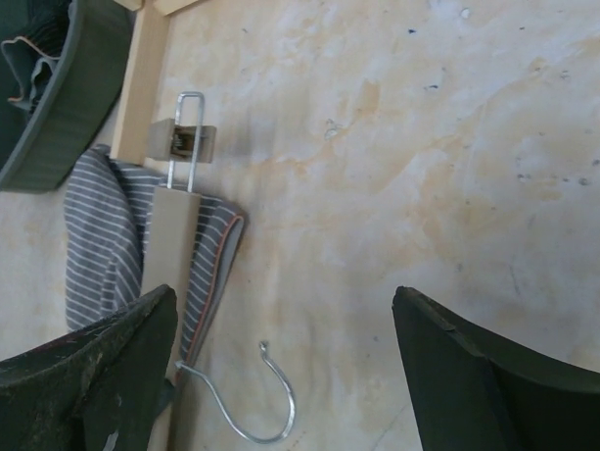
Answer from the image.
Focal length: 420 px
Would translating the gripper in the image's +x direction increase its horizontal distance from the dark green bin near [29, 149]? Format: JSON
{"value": true}
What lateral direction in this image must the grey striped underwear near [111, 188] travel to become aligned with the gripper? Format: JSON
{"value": "right"}
